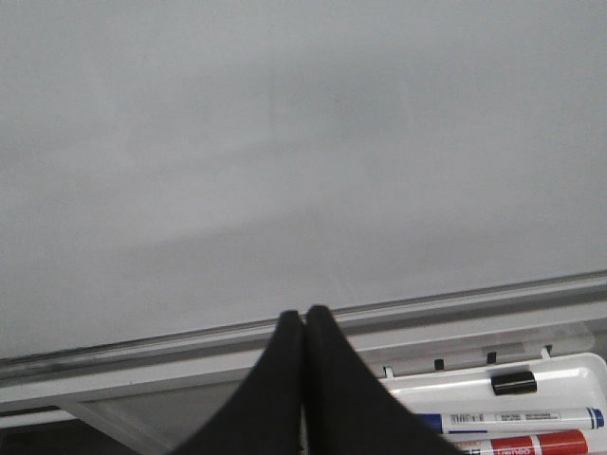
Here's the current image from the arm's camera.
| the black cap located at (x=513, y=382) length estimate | 3.3 centimeters |
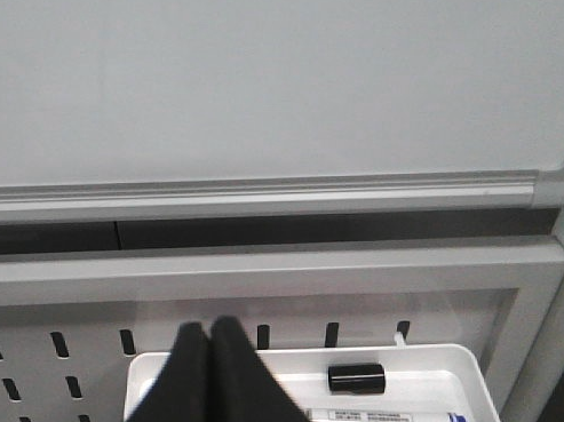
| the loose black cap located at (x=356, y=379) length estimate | 3.2 centimeters |
